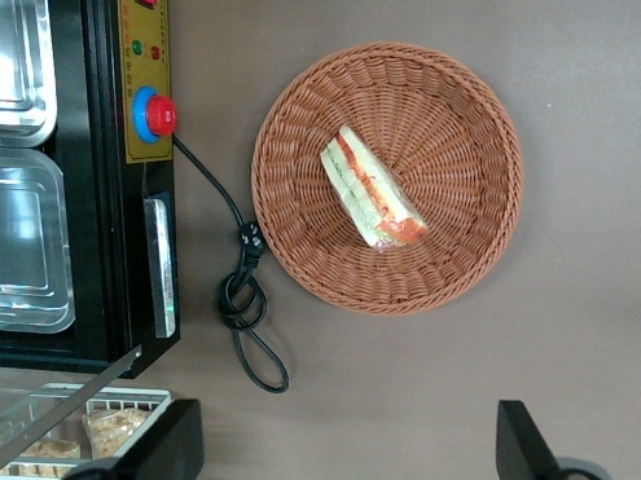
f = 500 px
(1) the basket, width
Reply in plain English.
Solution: I'd estimate 0.292 metres.
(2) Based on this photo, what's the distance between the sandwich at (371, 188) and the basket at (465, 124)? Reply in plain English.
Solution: approx 0.144 metres
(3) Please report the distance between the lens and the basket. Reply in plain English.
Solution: About 0.560 metres.
